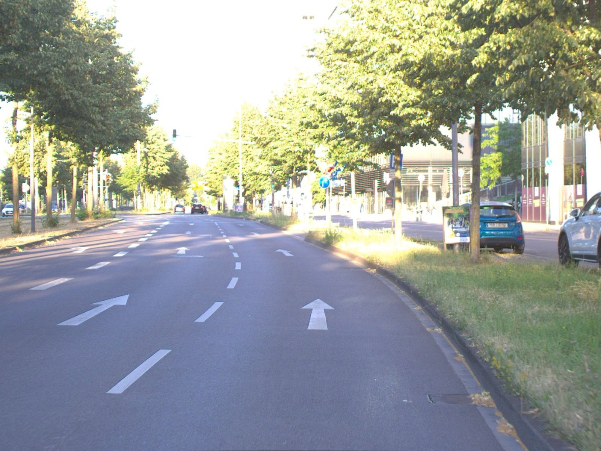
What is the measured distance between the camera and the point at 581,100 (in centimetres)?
1552

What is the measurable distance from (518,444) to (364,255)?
25172mm

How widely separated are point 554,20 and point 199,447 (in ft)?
29.7

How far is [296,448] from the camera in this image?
827 cm

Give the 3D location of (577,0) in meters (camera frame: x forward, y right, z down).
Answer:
(16.95, 3.64, -2.93)

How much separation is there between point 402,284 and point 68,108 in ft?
79.2

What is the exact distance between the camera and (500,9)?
1586 centimetres

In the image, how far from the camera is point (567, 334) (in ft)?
42.1

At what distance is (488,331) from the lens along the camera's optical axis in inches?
523

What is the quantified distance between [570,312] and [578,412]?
7458mm

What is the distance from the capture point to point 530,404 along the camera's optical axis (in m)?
9.28

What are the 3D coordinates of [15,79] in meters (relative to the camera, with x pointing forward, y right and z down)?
(34.55, -7.66, -3.92)

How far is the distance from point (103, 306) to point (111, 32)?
3796 cm

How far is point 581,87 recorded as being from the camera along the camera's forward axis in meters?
15.5

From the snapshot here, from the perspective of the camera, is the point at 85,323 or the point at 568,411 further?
the point at 85,323

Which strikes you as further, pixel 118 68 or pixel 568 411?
pixel 118 68

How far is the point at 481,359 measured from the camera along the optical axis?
39.7 feet

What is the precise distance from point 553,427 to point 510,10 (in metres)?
7.50

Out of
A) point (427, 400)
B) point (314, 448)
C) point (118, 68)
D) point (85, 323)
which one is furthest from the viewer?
point (118, 68)

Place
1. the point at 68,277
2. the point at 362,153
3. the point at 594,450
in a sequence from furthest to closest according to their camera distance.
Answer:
the point at 362,153 > the point at 68,277 > the point at 594,450

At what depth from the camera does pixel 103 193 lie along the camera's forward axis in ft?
248

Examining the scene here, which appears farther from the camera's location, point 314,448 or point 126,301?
point 126,301

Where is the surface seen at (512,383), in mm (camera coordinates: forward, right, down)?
(10125, 1665, 1227)
